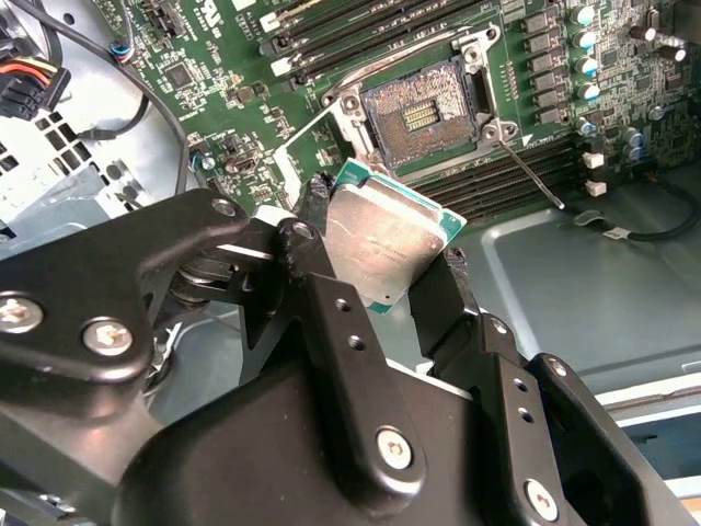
For the spot at <115, 356> versus the spot at <70, 49>, closer to the camera is the spot at <115, 356>.
Along the camera's viewing axis, the spot at <295, 391> is 73mm out.
Weighing the spot at <600, 168> against the spot at <244, 246> for camera distance, the nearer is the spot at <244, 246>.
The spot at <306, 198> sits 137mm from the camera.
The segment joining the spot at <295, 391> and the spot at <70, 49> has a length of 276mm.
A string stretched from the spot at <306, 198> to the spot at <600, 168> would measure 207mm.
The real-world distance between the spot at <115, 356> and the spot at <360, 352> is approximately 40mm.
From the viewpoint of this photo, the spot at <360, 352> is 79mm away.
